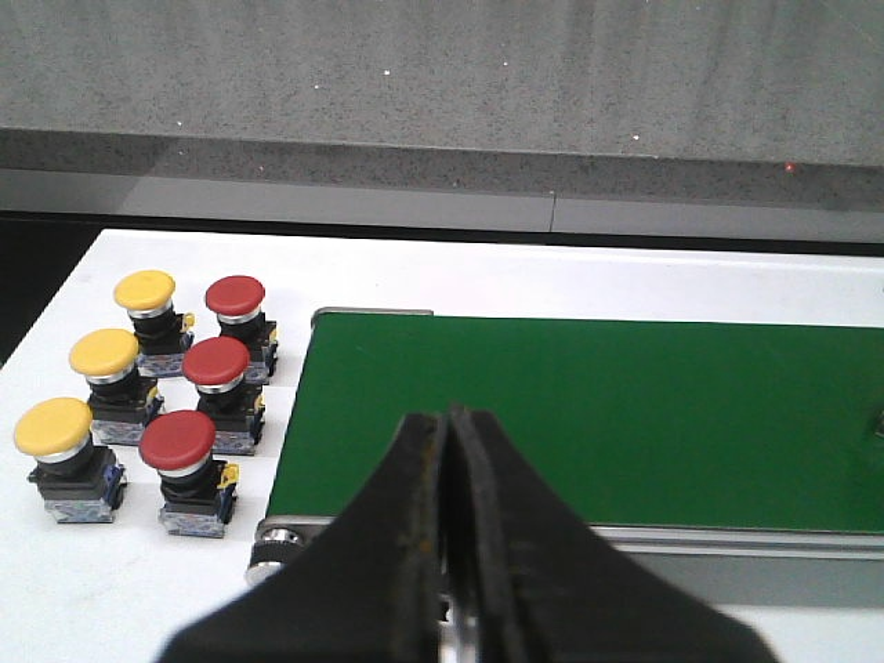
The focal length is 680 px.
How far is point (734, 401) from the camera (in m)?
0.388
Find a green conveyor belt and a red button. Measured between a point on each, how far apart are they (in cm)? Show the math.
Green conveyor belt: at (680, 424), depth: about 37.4 cm
Red button: at (176, 438), depth: about 35.6 cm
Gap across the image: about 27.0 cm
Depth gap = 37.4 - 35.6 = 1.8 cm
Straight-line distance = sqrt(gap across the image^2 + depth gap^2) = sqrt(27.0^2 + 1.8^2) = 27.1 cm
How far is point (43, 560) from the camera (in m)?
0.381
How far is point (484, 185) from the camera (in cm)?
58.6
